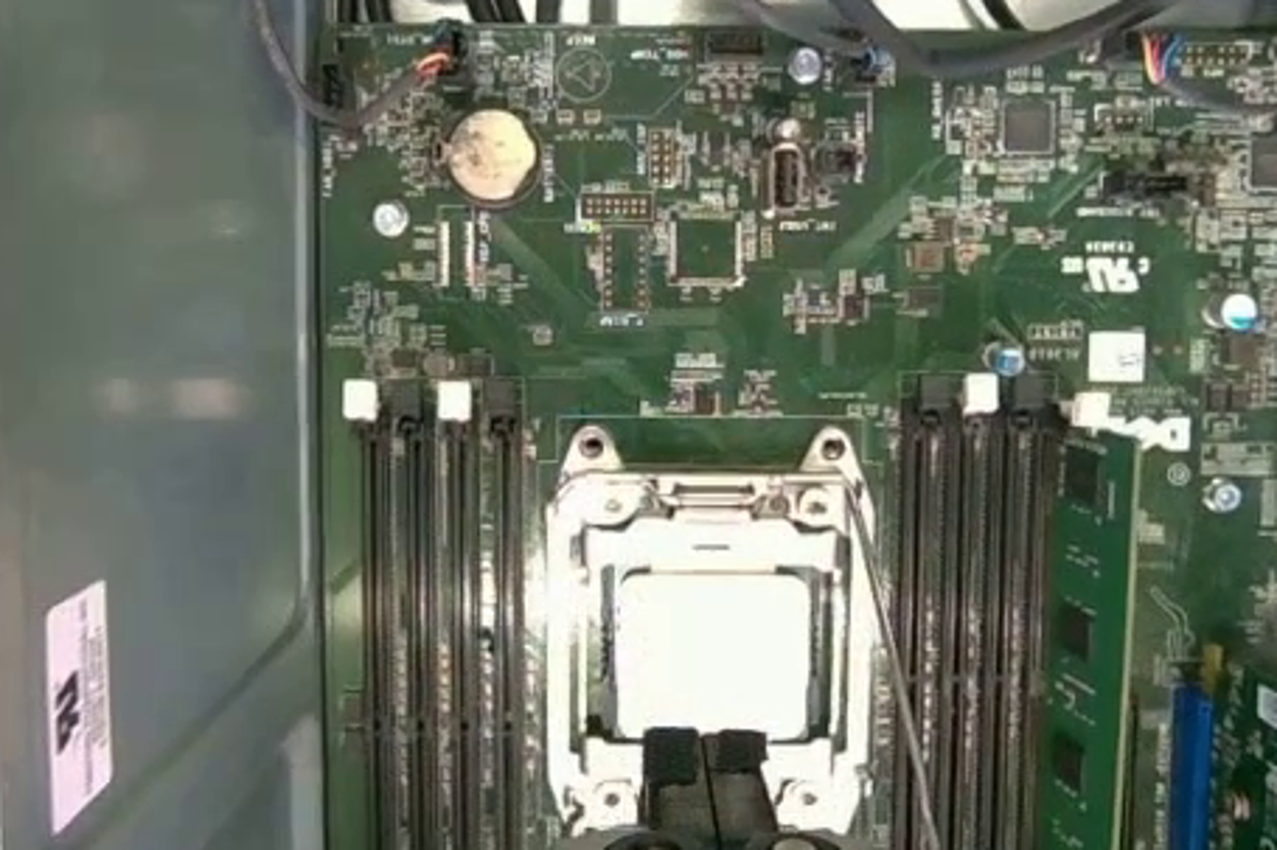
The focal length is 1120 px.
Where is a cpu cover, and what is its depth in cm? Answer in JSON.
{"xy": [587, 641], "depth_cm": 25.7}
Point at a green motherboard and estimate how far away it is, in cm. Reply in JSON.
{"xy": [703, 248], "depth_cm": 25.6}
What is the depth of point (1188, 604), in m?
0.262
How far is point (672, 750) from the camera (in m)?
0.148
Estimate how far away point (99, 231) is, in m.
0.152
